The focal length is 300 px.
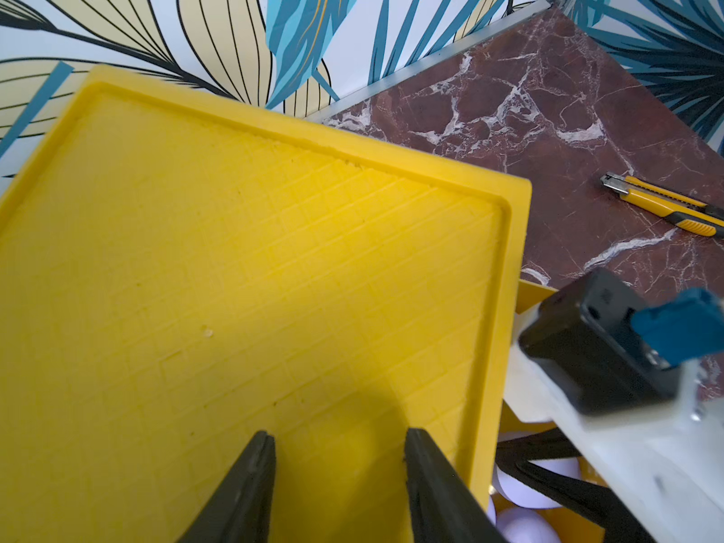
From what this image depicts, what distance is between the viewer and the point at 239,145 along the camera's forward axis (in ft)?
0.42

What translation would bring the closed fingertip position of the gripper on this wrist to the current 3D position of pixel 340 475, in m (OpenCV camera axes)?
(0.000, 0.011, 0.001)

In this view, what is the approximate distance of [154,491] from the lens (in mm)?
93

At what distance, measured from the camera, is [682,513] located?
98 millimetres

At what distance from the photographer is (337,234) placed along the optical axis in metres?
0.12

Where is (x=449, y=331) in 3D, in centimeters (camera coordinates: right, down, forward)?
(3.0, 2.0, 11.0)

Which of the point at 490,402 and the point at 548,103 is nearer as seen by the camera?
the point at 490,402

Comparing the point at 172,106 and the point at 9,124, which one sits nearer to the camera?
the point at 172,106

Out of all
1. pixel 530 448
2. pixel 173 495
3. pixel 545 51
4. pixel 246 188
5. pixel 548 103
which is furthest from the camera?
pixel 545 51

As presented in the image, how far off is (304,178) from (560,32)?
56.8 centimetres

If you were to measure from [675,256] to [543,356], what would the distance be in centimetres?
41.4

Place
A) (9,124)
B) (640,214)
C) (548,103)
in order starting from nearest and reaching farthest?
(9,124)
(640,214)
(548,103)

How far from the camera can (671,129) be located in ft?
1.43

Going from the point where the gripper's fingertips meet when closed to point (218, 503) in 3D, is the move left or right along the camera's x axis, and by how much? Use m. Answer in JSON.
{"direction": "left", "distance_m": 0.024}

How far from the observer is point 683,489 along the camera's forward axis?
95mm

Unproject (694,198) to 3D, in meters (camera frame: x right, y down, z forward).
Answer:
(0.404, -0.084, 0.403)

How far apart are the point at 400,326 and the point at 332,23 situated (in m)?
0.38

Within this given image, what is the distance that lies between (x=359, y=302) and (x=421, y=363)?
0.096 ft

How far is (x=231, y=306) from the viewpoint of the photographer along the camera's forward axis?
4.35 inches

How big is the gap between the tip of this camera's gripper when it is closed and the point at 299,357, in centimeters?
2.8

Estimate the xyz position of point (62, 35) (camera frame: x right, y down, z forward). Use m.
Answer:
(-0.241, -0.177, 0.224)

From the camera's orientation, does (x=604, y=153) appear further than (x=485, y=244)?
Yes

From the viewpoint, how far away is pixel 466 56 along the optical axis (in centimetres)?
45.7

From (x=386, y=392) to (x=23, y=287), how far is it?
14.6cm

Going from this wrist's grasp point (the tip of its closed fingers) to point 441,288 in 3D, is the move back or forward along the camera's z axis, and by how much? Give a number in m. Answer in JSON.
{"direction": "forward", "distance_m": 0.020}

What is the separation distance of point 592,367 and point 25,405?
0.618 ft

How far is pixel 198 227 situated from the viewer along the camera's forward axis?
0.390 ft
